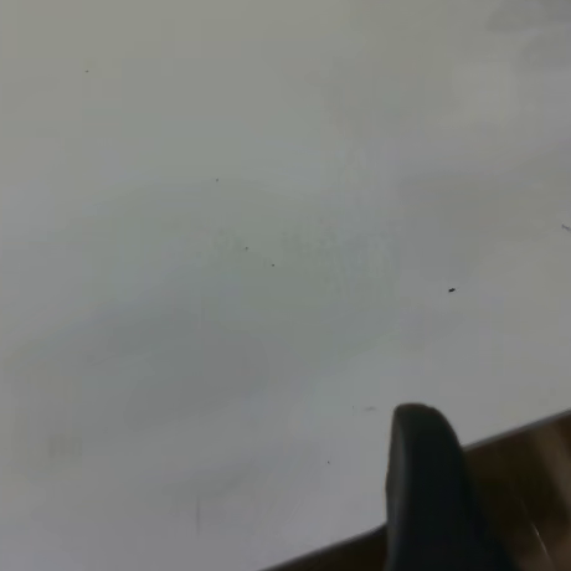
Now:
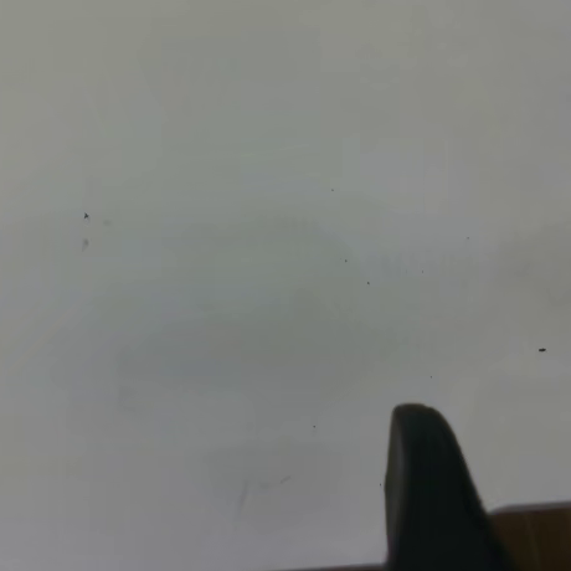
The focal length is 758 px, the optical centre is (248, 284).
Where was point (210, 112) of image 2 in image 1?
[60, 116]
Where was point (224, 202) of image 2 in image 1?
[95, 208]
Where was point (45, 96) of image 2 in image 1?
out of view
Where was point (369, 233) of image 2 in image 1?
[250, 209]
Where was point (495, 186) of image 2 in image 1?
[362, 135]
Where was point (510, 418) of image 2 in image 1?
[422, 362]
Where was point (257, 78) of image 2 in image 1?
[102, 70]
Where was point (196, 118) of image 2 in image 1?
[47, 125]
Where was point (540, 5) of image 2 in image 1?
out of view
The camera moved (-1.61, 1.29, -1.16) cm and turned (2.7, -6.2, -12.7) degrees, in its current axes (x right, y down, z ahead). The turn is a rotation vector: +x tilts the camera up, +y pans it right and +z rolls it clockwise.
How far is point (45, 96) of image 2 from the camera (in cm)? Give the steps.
Match in image 1: out of view, so can't triangulate
Estimated depth ≈ 49.2 cm
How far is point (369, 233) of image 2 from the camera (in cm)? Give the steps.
Match in image 1: (250, 209)
Lens distortion: small
With the camera's turn undone = (250, 209) rotated by (-2.7, 6.2, 12.7) degrees = (344, 256)
Parallax in x = 344 − 369 = -25 px
Pixels from centre = 344 − 248 = 96 px
Depth = (focal length × move right − pixels from centre × move ahead) / parallax = (758 × (-1.61) − 96 × (-1.16)) / (-25) = (-1220.38 − (-111.36)) / (-25) = -1109.02 / (-25) = 44.4 cm
